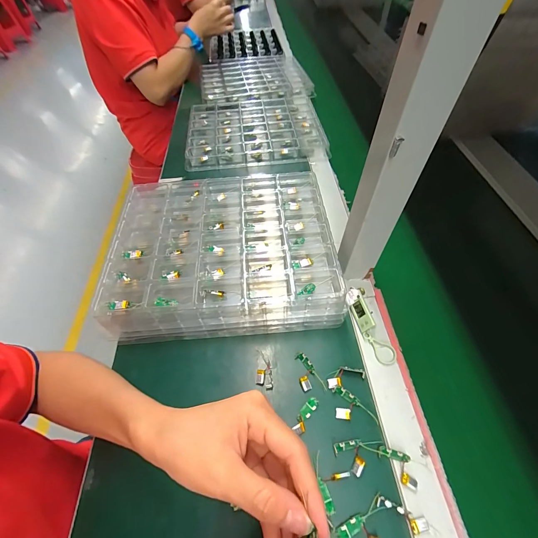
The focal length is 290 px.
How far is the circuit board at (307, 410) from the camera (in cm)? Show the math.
Edge pixels: (316, 398), (299, 420)
Actual size: about 3.0 cm
Size in the image = sqrt((316 - 299)^2 + (420 - 398)^2) = 28 px
Depth = focal length * actual size / size in the image = 290 * 3.0 / 28 = 31.1 cm
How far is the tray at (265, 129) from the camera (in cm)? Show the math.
Edge pixels: (185, 146), (324, 132)
Actual size: about 32.2 cm
Size in the image = sqrt((324 - 185)^2 + (146 - 132)^2) = 140 px
Depth = focal length * actual size / size in the image = 290 * 32.2 / 140 = 66.7 cm
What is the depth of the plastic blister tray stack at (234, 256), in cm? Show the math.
Edge pixels: (94, 302), (345, 284)
Actual size: about 36.4 cm
Size in the image = sqrt((345 - 94)^2 + (302 - 284)^2) = 252 px
Depth = focal length * actual size / size in the image = 290 * 36.4 / 252 = 41.9 cm
